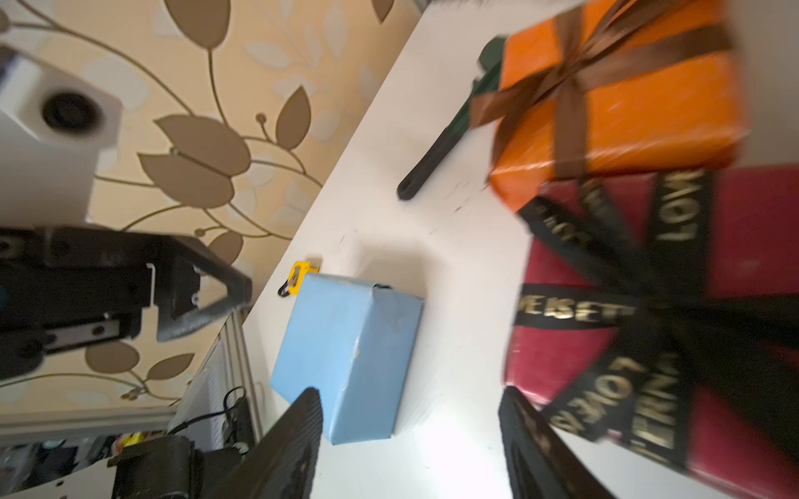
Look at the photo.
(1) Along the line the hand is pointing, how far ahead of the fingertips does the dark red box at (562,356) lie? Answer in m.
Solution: 0.048 m
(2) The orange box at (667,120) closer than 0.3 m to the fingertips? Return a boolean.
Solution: true
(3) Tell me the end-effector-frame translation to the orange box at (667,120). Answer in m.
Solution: right: 0.143 m / up: 0.076 m / forward: 0.105 m
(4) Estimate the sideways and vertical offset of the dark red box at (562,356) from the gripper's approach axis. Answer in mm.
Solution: right: 83 mm / down: 30 mm
